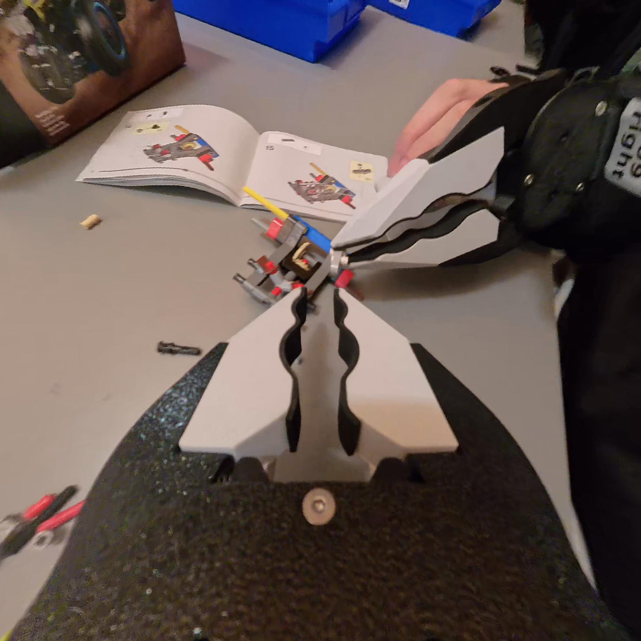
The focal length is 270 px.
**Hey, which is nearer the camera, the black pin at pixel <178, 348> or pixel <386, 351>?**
pixel <386, 351>

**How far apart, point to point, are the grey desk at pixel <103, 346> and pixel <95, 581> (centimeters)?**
16.4 centimetres

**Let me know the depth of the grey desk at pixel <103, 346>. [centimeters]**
17.0 centimetres

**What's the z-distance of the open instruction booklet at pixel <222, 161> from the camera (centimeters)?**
23.2 centimetres

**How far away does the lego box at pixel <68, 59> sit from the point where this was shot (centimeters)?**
21.7 centimetres

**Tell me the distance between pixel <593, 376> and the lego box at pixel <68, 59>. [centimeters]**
48.4 centimetres

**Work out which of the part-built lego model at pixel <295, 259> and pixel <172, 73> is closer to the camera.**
the part-built lego model at pixel <295, 259>

